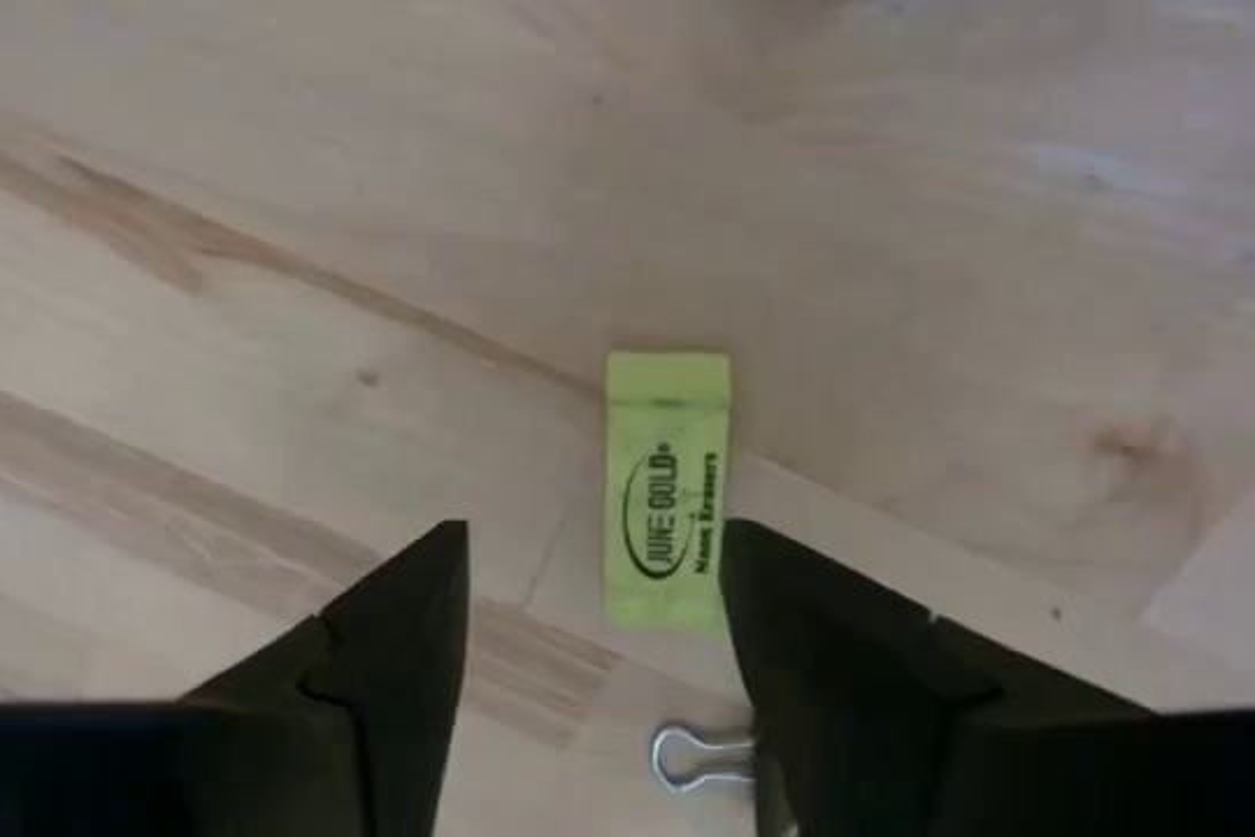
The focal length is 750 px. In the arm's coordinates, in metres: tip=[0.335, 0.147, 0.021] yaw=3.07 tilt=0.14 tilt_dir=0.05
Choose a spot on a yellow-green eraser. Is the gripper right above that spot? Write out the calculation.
Yellow-green eraser: pixel (670, 484)
Where the gripper would land: (601, 477)
Offset right in the picture ≈ 0.012 m
Offset up in the picture ≈ -0.001 m
Picture right, in the arm's axes = (cos(yaw), sin(yaw)) = (cos(3.07), sin(3.07)) = (-0.997, 0.072)
Picture up, in the arm's axes = (-sin(yaw), cos(yaw)) = (-0.072, -0.997)
Move = offset right · picture right + offset up · picture up = 0.012 · (-0.997, 0.072) + (-0.001) · (-0.072, -0.997) = (-0.012, 0.002) m
Target = tip + move = (0.335, 0.147) + (-0.012, 0.002) = (0.323, 0.149) m
Length of the move = √((-0.012)² + 0.002²) = 0.012 m
Lined up (within 0.02 m)? 0.012 < 0.02, so yes
